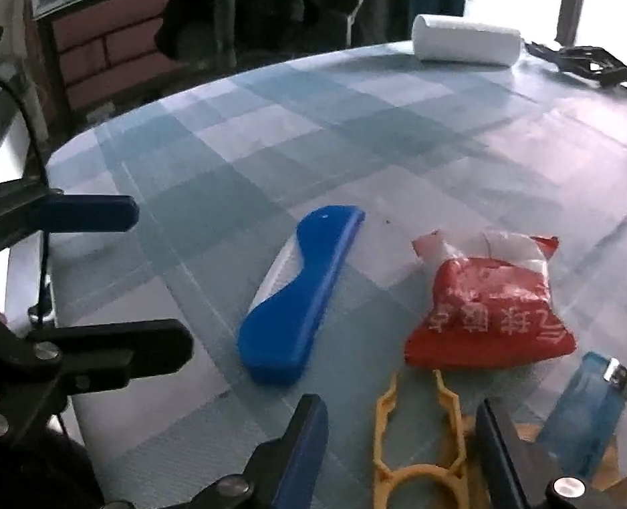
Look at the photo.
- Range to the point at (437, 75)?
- The camera is 38.6 cm from the point at (437, 75).
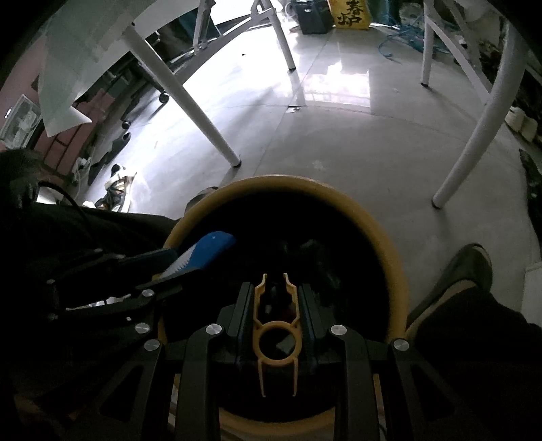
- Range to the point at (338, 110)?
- The camera is 47.6 cm from the point at (338, 110).
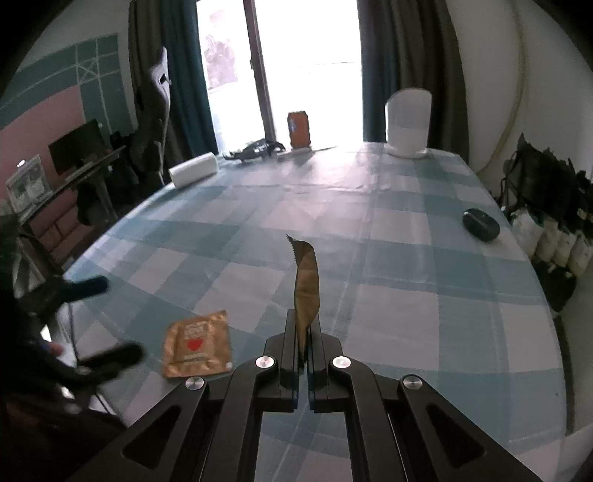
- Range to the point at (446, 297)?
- The camera is 17.7 cm from the point at (446, 297).
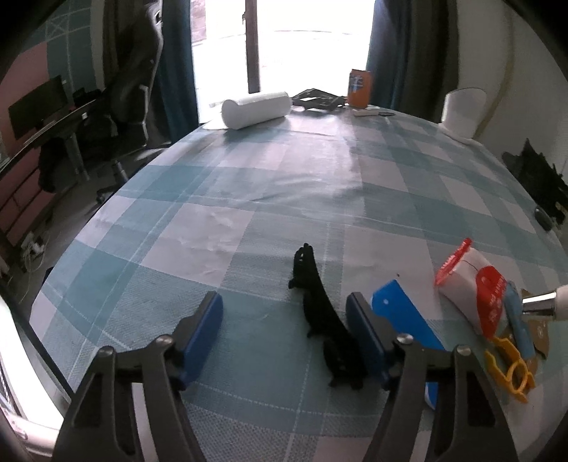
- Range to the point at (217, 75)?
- The camera is 127.8 cm from the point at (217, 75).
